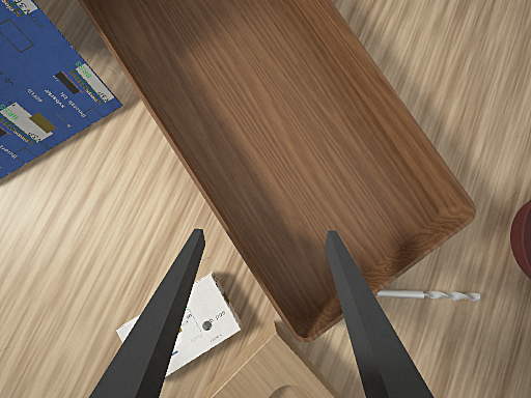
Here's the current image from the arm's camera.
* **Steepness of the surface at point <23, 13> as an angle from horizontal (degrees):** 43
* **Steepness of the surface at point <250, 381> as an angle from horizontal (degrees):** 0
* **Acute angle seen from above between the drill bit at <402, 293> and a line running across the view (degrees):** 4
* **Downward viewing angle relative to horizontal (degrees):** 83
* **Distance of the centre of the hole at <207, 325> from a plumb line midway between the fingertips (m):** 0.07
